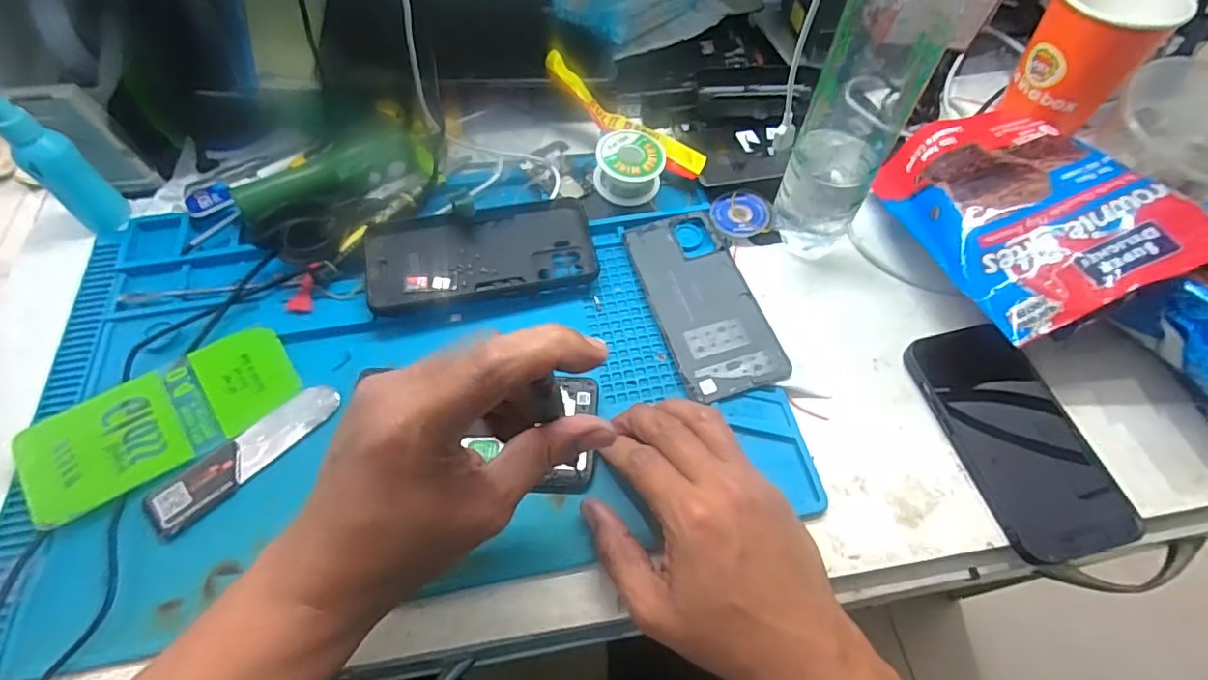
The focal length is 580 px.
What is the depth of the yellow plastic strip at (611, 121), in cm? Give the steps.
Edge pixels: (545, 64), (700, 175)
Actual size ≈ 15.8 cm
Apparent size = √((700 − 545)² + (175 − 64)²) = 191 px
Distance = focal length × actual size / apparent size = 580 × 15.8 / 191 = 48.0 cm
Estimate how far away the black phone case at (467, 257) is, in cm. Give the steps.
Edge pixels: (365, 273), (591, 236)
Actual size ≈ 17.0 cm
Apparent size = √((591 − 365)² + (273 − 236)²) = 229 px
Distance = focal length × actual size / apparent size = 580 × 17.0 / 229 = 43.1 cm
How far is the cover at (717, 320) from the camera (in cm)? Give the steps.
Edge pixels: (668, 219), (745, 392)
Actual size ≈ 13.6 cm
Apparent size = √((745 − 668)² + (392 − 219)²) = 189 px
Distance = focal length × actual size / apparent size = 580 × 13.6 / 189 = 41.7 cm
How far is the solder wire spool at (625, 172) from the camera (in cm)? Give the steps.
Edge pixels: (629, 129), (629, 206)
Actual size ≈ 6.1 cm
Apparent size = 206 − 129 = 77 px
Distance = focal length × actual size / apparent size = 580 × 6.1 / 77 = 45.9 cm
